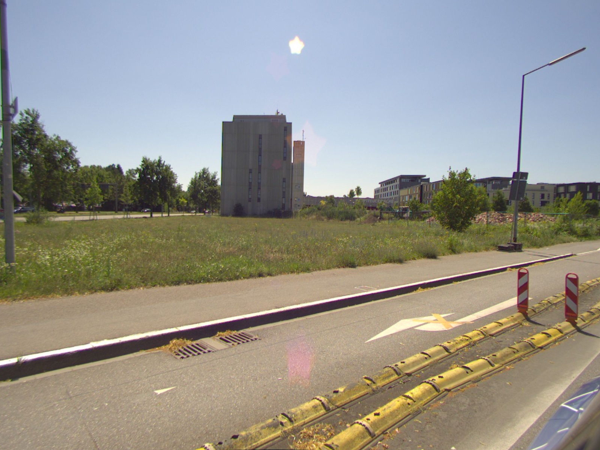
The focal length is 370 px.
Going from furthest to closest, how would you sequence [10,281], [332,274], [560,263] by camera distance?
[560,263] > [332,274] > [10,281]

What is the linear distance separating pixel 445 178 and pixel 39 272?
3048cm

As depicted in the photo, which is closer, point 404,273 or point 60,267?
point 60,267

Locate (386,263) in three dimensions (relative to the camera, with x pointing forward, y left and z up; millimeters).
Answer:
(11137, -2522, -1092)

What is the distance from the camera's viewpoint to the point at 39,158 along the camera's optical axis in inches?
1322

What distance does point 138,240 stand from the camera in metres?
13.0

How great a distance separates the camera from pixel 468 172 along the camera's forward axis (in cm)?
3071

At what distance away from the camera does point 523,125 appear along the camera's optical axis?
62.1 ft

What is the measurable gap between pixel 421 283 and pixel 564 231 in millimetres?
26651

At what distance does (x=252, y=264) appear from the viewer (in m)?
8.72

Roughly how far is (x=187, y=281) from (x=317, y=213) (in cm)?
6666

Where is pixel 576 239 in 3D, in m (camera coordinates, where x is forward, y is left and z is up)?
(27.19, -19.04, -0.98)

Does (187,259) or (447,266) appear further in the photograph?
(447,266)

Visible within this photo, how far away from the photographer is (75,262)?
705 centimetres

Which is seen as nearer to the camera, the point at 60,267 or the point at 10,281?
the point at 10,281

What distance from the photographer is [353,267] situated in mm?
10015

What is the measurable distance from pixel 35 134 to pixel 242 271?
3824cm

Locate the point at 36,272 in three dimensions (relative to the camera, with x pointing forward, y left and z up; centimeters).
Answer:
(658, 488, -86)

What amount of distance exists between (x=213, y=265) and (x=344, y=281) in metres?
2.85

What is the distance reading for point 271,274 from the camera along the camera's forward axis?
8.45m

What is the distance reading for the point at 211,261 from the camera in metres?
8.31

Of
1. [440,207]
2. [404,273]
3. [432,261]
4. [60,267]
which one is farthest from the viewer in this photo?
[440,207]

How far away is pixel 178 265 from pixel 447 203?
94.4ft
